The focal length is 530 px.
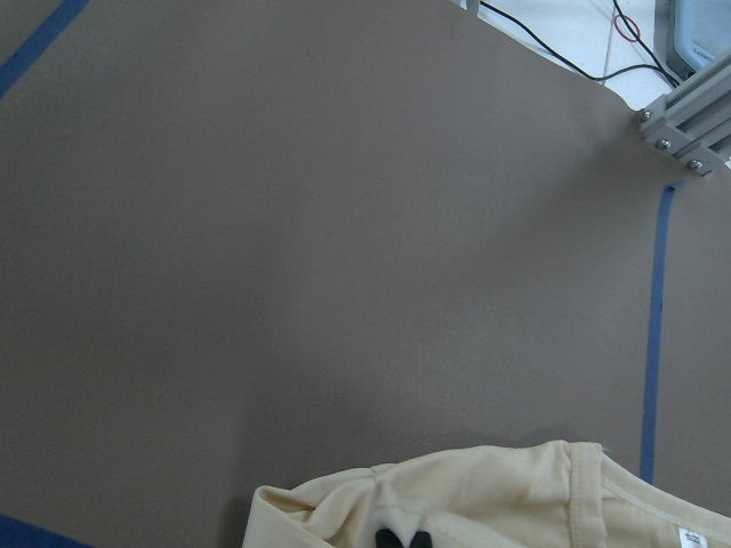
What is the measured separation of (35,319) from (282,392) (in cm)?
11.0

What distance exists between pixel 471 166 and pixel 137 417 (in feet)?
0.795

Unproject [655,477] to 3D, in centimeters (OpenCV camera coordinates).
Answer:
(16.9, 11.8, 31.1)

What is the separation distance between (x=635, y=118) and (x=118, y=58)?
0.373m

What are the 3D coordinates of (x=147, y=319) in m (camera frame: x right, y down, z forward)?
(-0.099, 0.019, 0.241)

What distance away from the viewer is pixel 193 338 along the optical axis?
0.245 meters

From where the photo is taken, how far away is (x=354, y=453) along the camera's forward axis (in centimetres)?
25.3

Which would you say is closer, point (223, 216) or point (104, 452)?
point (104, 452)

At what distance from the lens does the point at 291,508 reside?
228 millimetres

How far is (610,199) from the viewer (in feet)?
1.249

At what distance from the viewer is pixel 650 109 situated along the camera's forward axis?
1.350ft

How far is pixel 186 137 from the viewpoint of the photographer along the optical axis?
28.0 cm

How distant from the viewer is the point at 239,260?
10.49 inches

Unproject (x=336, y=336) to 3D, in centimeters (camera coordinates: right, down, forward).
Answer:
(-1.5, 3.0, 27.1)

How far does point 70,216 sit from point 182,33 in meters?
0.128

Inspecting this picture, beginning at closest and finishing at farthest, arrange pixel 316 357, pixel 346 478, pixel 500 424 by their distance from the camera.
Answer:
pixel 346 478
pixel 316 357
pixel 500 424

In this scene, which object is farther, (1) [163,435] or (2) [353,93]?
(2) [353,93]

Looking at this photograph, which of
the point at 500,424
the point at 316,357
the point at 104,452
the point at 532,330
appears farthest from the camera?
the point at 532,330

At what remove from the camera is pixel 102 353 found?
0.753ft

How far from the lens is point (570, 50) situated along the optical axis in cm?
60.7

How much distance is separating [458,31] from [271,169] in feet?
0.635

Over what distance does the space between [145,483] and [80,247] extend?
10.9 centimetres

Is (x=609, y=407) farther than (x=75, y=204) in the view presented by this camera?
Yes
